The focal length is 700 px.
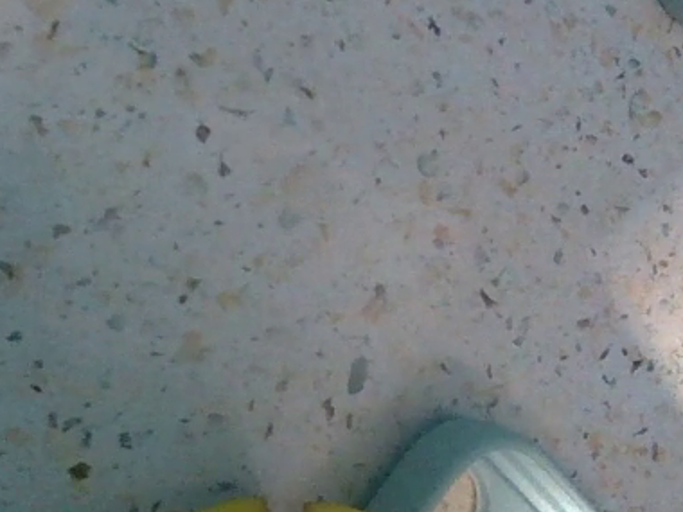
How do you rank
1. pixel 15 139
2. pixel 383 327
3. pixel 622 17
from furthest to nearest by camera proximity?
pixel 622 17 → pixel 383 327 → pixel 15 139

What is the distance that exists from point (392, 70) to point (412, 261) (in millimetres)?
28

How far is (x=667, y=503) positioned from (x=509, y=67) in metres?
0.092

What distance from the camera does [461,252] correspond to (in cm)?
11.3

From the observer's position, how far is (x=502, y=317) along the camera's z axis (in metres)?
0.118

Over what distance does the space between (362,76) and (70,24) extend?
0.041 meters

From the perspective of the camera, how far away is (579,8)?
4.87 inches

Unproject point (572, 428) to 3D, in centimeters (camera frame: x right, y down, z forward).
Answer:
(4.1, 3.1, 12.7)

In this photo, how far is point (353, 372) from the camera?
4.06 inches

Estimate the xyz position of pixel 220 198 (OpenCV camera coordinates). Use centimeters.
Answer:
(-1.6, -0.8, 9.2)

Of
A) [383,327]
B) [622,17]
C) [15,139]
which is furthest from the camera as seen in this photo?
[622,17]

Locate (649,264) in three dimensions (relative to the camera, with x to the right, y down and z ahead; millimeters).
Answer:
(57, 2, 136)

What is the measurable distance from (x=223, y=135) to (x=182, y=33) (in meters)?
0.014

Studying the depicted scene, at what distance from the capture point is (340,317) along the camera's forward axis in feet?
0.334

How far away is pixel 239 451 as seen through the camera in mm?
94

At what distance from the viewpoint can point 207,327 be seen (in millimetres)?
91

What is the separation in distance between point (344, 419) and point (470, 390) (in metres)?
0.024

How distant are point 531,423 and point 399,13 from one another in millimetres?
71

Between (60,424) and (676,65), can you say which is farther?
(676,65)

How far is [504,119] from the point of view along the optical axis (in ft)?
0.380

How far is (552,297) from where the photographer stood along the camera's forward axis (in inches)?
4.86

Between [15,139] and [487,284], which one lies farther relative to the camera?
[487,284]
